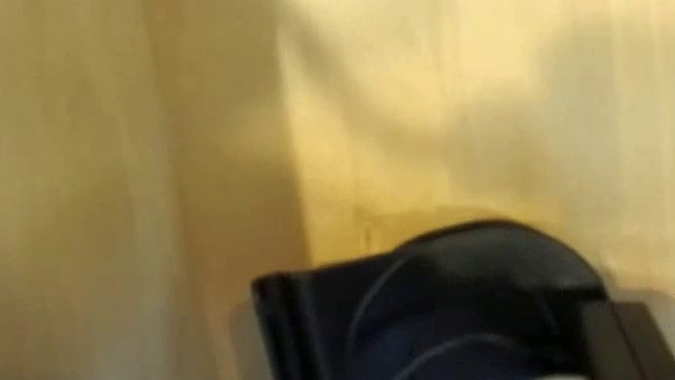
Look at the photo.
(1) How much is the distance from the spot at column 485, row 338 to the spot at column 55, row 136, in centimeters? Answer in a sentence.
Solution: The spot at column 55, row 136 lies at a distance from the spot at column 485, row 338 of about 8.2 cm.
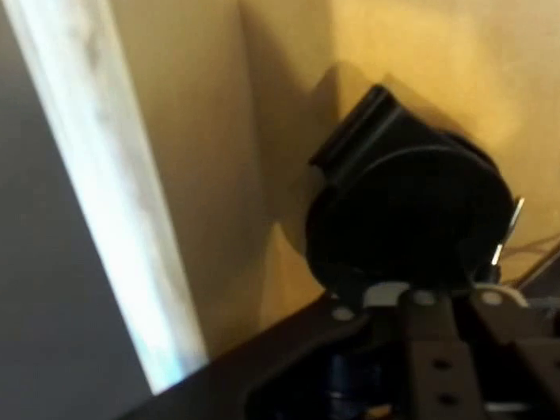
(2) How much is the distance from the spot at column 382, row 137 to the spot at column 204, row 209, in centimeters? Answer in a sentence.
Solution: The spot at column 204, row 209 lies at a distance from the spot at column 382, row 137 of about 5.9 cm.
